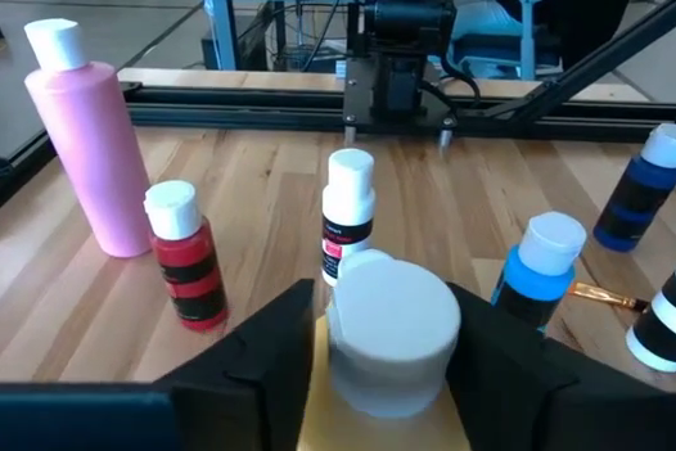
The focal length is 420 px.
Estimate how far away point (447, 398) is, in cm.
9.1
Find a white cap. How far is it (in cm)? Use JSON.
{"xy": [55, 34], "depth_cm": 23.1}
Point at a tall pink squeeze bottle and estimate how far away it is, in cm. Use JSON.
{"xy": [72, 85], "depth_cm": 23.9}
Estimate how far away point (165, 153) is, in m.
0.444
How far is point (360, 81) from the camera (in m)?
0.536
